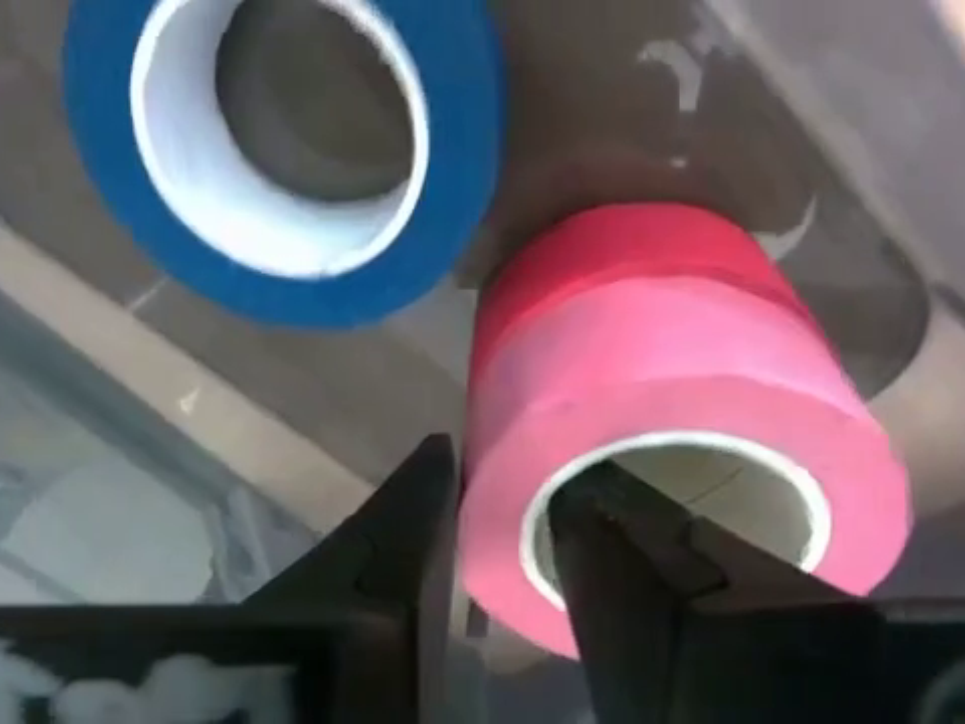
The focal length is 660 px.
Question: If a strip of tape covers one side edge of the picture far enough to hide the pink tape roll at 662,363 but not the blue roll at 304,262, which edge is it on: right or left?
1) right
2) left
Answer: 1

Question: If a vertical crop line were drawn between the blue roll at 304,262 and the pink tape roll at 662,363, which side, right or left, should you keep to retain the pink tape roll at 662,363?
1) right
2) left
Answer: 1

